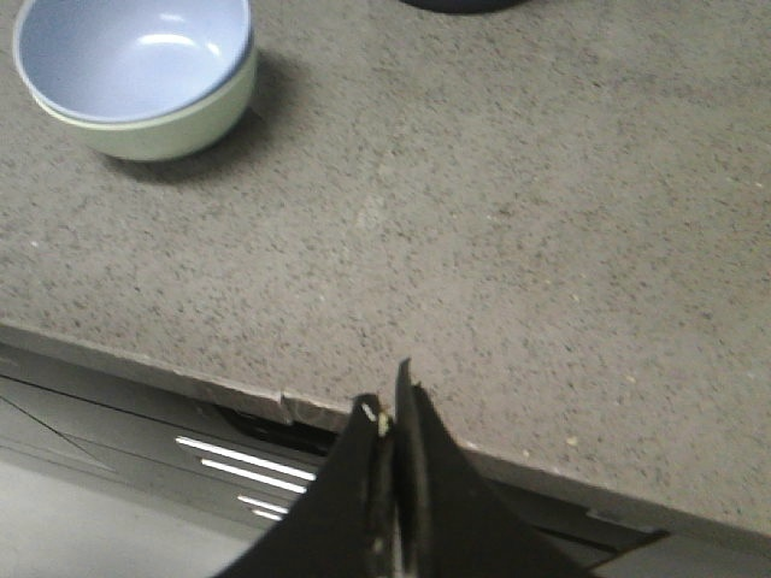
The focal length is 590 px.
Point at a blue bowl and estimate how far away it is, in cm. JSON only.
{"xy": [103, 60], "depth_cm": 37.7}
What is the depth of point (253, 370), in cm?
29.7
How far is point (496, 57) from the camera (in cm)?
41.7
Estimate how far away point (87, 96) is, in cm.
35.5
